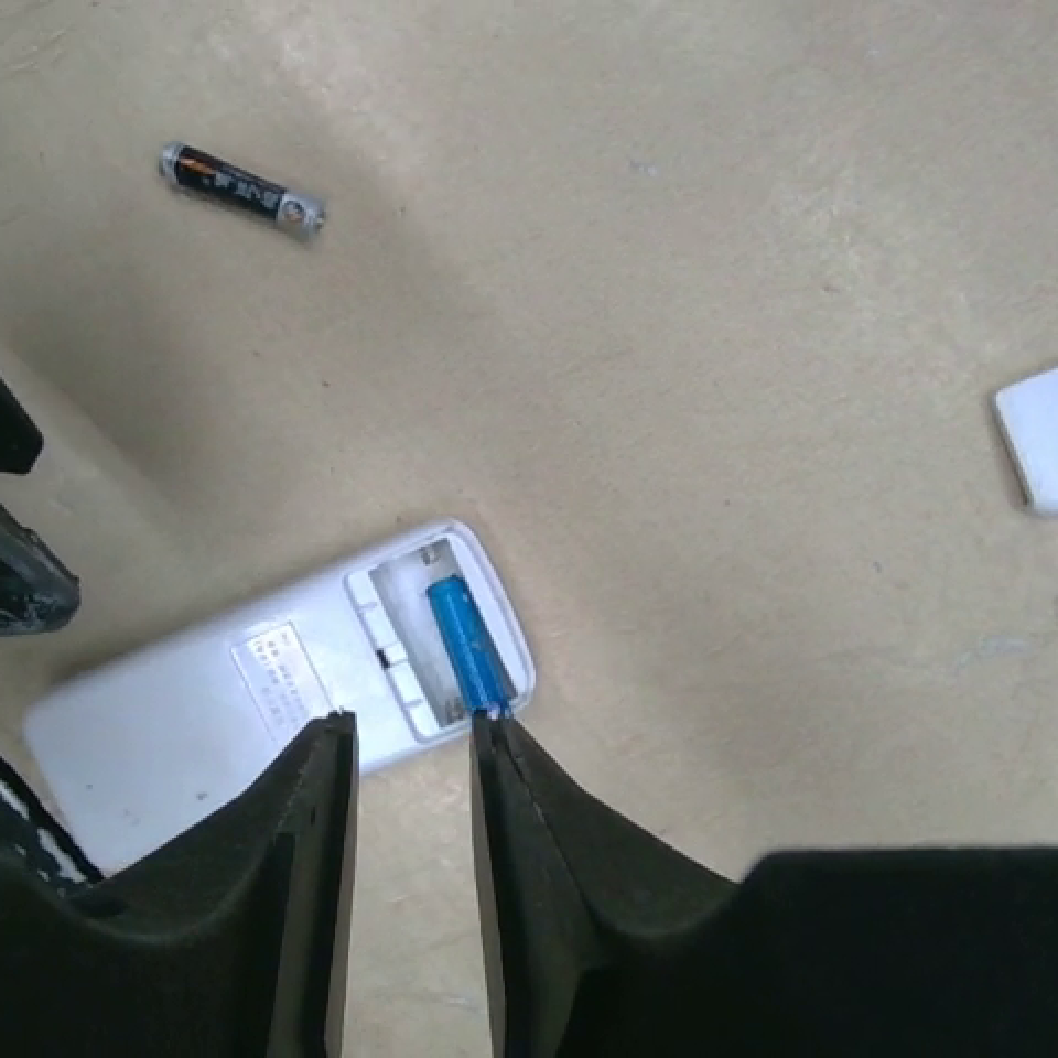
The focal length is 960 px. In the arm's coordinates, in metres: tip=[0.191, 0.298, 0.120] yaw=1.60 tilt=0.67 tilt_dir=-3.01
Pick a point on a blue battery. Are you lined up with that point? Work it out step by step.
Blue battery: pixel (459, 618)
Spot straight below the gripper: (450, 593)
Offset right in the picture ≈ 0.003 m
Offset up in the picture ≈ -0.006 m
Picture right, in the arm's axes = (cos(yaw), sin(yaw)) = (cos(1.60), sin(1.60)) = (-0.029, 1.000)
Picture up, in the arm's axes = (-sin(yaw), cos(yaw)) = (-1.000, -0.029)
Move = offset right * picture right + offset up * picture up = 0.003 * (-0.029, 1.000) + (-0.006) * (-1.000, -0.029) = (0.006, 0.003) m
Target = tip + move = (0.191, 0.298) + (0.006, 0.003) = (0.197, 0.301) m
Distance to move = sqrt(0.006^2 + 0.003^2) = 0.007 m
Lined up (within 0.02 m)? 0.007 < 0.02, so yes
